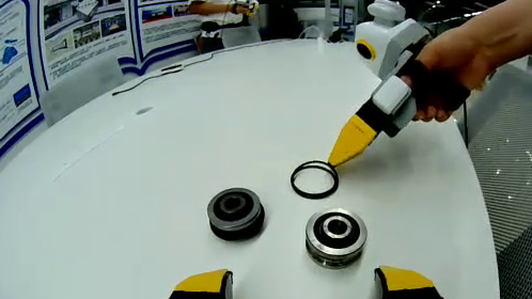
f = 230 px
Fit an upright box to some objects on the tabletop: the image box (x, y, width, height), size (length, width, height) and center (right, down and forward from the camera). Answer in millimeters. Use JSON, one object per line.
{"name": "silver metal bearing", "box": [306, 208, 61, 60], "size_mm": [38, 37, 21], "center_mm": [45, 61, 136]}
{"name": "silver metal bearing", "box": [207, 188, 58, 52], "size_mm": [39, 36, 21], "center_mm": [-23, 51, 163]}

